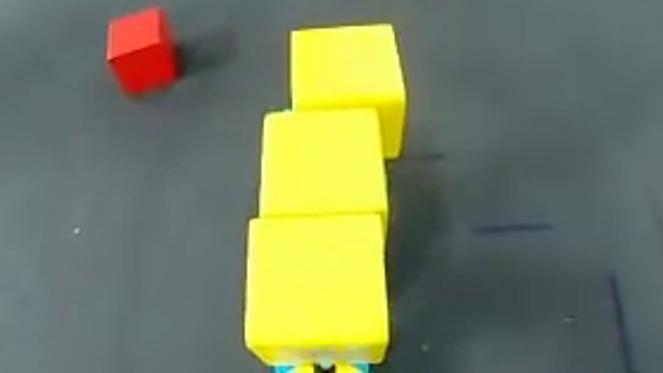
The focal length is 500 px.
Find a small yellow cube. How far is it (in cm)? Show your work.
Pixel: (319, 155)
Endpoints: (262, 168), (383, 168)
Span in the image = 383 − 262 = 121 px
Real span ≈ 2.8 cm
Distance = focal length × real span / span in the image = 500 × 2.8 / 121 = 11.6 cm
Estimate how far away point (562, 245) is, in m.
0.198
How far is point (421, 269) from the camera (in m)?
0.198
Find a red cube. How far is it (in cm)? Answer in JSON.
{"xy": [141, 48], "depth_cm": 22.9}
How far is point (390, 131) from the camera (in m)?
0.141
